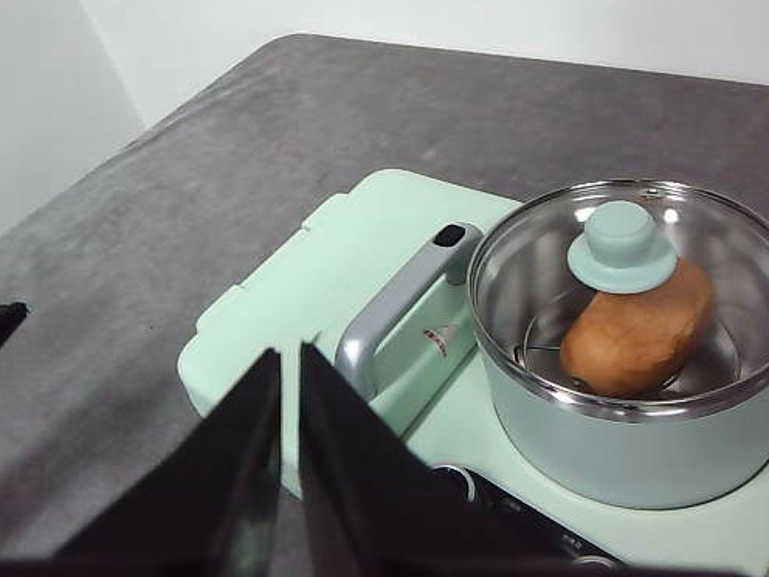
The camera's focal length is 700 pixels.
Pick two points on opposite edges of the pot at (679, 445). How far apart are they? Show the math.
Actual span ≈ 17.6 cm
Opposite edges: (618, 180), (618, 504)
Span in pixels = 504 − 180 = 324 px
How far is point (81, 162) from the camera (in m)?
1.72
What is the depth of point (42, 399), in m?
0.65
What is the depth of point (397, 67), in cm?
94.7
